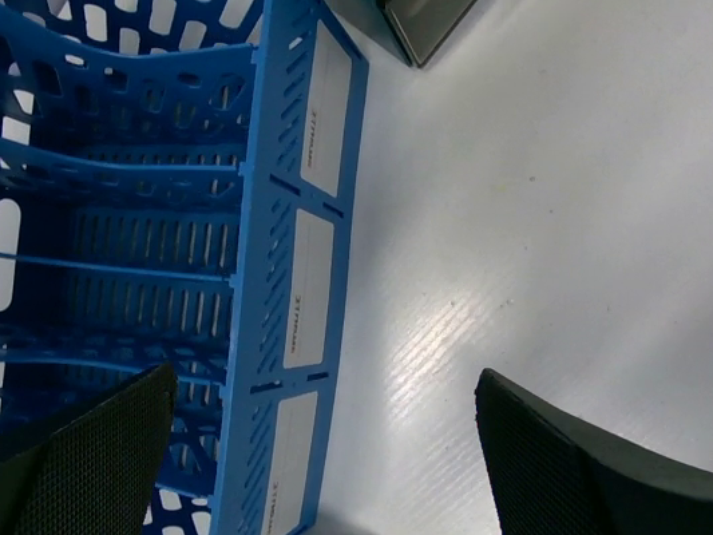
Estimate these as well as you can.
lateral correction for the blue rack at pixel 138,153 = left
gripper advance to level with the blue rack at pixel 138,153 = 27 centimetres
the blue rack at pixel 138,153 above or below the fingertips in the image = above
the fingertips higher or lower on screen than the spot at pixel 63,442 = higher
